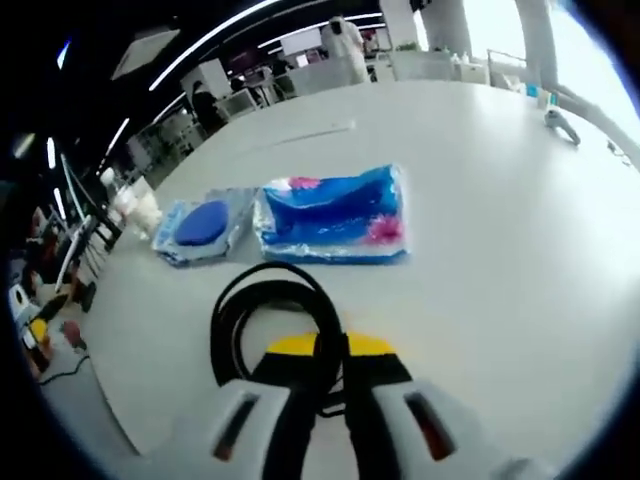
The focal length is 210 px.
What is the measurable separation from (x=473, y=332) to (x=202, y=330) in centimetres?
21.4

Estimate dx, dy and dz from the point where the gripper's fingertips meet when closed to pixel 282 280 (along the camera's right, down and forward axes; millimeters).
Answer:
(-45, -25, 25)

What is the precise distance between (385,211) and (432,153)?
14.0cm

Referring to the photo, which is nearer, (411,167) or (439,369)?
(439,369)

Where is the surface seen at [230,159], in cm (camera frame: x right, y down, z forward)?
(-22.9, -19.1, 43.2)

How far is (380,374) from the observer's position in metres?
0.067

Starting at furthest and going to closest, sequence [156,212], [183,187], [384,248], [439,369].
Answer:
[183,187]
[156,212]
[384,248]
[439,369]

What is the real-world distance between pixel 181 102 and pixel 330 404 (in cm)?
607.6

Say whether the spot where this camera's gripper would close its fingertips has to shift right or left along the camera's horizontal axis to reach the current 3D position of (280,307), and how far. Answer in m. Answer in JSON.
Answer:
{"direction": "left", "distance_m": 0.047}

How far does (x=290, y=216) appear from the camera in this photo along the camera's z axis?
19.0cm

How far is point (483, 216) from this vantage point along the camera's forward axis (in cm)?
15.1

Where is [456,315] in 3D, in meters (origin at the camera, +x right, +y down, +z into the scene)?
(0.084, 0.049, 0.111)

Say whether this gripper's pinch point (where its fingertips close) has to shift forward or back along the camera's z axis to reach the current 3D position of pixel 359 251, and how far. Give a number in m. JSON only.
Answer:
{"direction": "forward", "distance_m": 0.032}

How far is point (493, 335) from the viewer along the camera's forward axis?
92mm

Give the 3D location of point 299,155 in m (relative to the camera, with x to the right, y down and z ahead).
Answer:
(-0.045, -0.138, 0.319)

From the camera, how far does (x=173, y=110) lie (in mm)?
3363

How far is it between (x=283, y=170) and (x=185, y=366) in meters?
0.281

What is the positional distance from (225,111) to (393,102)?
9.057 feet

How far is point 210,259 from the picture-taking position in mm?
212

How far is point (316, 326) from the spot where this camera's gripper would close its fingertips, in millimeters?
20

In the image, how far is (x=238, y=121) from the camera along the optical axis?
0.836 metres

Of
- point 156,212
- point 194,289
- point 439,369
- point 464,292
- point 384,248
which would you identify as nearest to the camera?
point 439,369

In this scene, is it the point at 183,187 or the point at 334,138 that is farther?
the point at 183,187

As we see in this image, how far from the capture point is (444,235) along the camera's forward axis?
6.01 inches

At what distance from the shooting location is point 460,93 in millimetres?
426

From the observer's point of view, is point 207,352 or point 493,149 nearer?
point 207,352

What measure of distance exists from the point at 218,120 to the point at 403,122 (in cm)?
343.7
